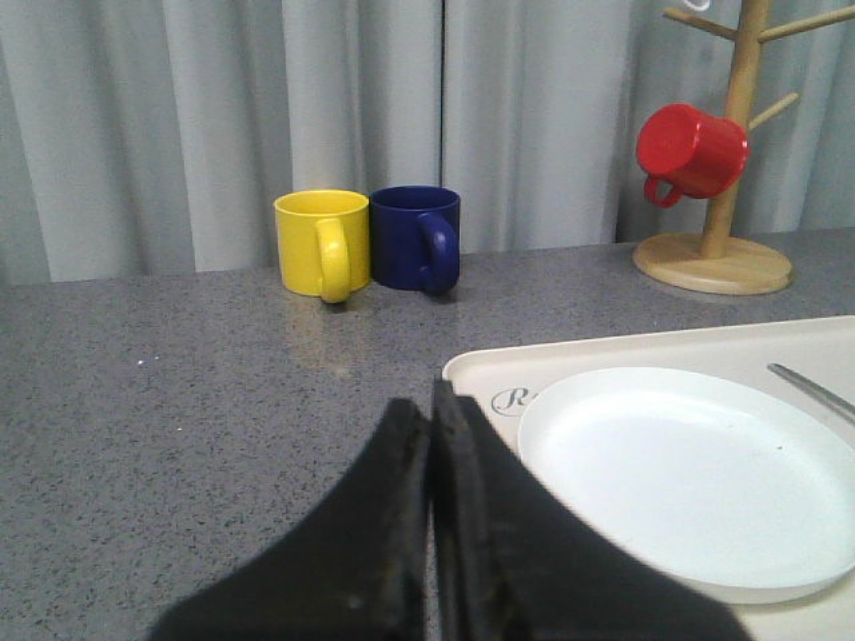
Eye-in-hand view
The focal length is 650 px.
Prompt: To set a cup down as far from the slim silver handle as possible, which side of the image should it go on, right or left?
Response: left

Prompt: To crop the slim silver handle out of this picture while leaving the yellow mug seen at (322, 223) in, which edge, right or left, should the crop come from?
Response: right

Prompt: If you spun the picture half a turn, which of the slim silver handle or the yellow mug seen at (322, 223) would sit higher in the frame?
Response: the slim silver handle

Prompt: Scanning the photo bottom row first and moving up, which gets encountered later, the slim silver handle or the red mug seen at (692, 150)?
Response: the red mug

